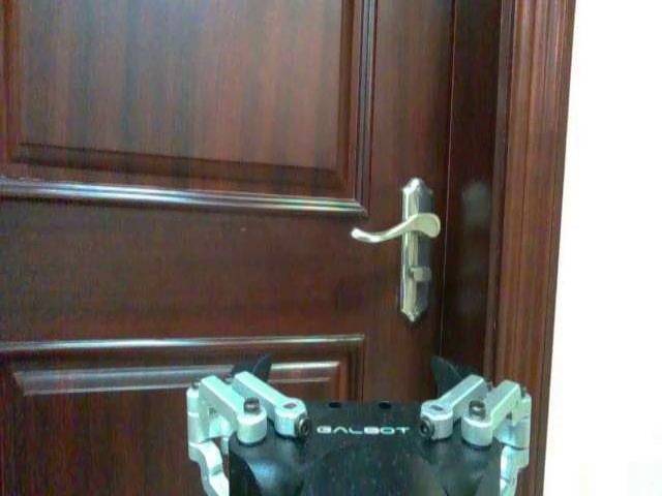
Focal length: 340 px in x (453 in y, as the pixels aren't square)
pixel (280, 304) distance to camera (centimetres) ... 44.2
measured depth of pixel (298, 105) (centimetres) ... 43.6
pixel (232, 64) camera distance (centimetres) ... 41.6
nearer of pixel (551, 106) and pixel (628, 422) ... pixel (551, 106)
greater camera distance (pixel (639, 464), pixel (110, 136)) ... pixel (639, 464)
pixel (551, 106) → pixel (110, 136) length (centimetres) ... 50.6
